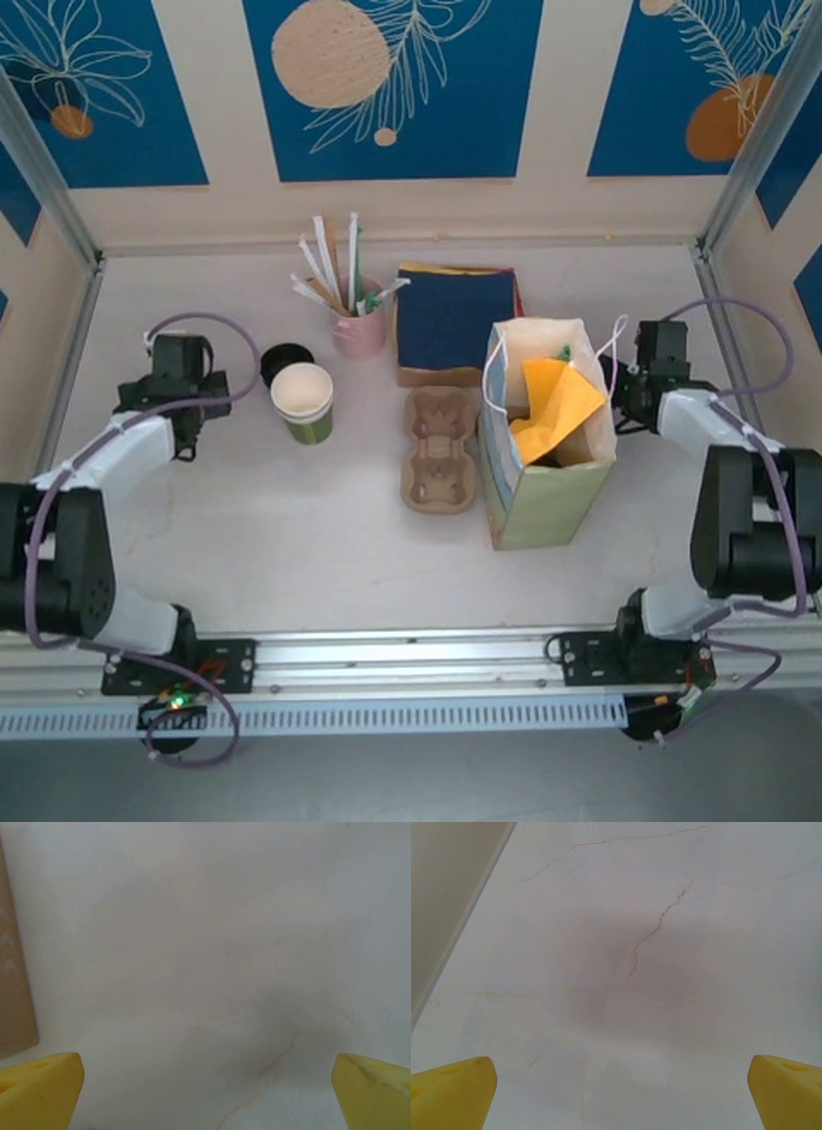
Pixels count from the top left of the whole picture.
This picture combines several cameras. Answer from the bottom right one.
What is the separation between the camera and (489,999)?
0.219 meters

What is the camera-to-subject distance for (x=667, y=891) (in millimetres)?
214

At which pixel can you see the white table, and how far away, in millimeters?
(571, 1033), 193 millimeters

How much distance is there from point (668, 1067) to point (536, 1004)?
0.115m

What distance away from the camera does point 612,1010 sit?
0.627 ft

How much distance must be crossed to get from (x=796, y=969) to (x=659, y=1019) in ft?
0.324

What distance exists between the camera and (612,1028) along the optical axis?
0.187 meters

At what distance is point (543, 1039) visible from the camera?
19.7cm

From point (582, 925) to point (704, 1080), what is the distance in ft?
0.505

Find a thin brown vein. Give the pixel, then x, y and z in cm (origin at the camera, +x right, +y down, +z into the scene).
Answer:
(658, 928), at (3.4, -3.9, 20.5)

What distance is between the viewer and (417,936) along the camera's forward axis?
0.274m

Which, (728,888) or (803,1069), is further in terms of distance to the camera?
(728,888)

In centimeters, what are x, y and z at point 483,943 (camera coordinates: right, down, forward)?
(-12.8, -3.1, 24.1)

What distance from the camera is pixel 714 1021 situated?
17.2cm

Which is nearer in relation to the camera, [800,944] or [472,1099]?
[472,1099]

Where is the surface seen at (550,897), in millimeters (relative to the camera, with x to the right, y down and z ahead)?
(-64, -75, 241)

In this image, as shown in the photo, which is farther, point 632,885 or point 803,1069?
point 632,885

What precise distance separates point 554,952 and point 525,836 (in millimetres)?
155

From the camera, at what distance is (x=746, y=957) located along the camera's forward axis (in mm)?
181
